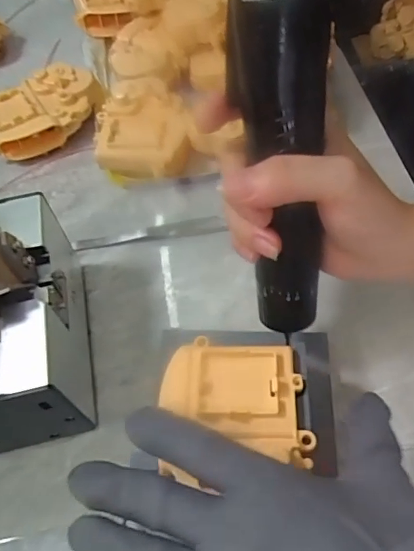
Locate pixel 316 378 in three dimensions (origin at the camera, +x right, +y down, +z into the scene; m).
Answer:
(0.067, 0.063, 0.290)

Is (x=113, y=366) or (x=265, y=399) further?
(x=113, y=366)

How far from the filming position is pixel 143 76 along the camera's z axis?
42.4 cm

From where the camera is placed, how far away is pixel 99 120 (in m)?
0.404

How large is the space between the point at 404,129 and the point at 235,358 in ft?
1.894

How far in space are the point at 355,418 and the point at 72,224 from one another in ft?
0.863

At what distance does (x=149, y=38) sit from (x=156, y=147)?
14.2cm

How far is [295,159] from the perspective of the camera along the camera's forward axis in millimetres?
208

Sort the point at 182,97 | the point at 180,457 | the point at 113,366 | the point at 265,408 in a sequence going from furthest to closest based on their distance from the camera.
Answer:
1. the point at 182,97
2. the point at 113,366
3. the point at 265,408
4. the point at 180,457

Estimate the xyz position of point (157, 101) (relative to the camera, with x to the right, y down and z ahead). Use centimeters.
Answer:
(-4.1, -14.4, 40.3)

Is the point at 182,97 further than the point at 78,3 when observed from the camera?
No

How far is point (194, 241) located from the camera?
14.52 inches

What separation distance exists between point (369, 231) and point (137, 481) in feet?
0.496

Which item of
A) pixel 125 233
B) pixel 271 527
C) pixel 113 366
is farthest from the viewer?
pixel 125 233

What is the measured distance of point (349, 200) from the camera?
0.209 m

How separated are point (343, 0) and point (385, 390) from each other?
85.4 centimetres

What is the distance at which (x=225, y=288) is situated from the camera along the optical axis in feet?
1.132

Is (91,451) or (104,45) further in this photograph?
(104,45)

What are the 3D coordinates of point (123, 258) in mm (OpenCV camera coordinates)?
(-62, -13, 364)

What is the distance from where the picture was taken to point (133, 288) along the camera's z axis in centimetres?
34.9

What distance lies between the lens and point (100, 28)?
0.485m

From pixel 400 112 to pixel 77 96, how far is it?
17.91 inches

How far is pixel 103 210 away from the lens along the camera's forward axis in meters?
0.390
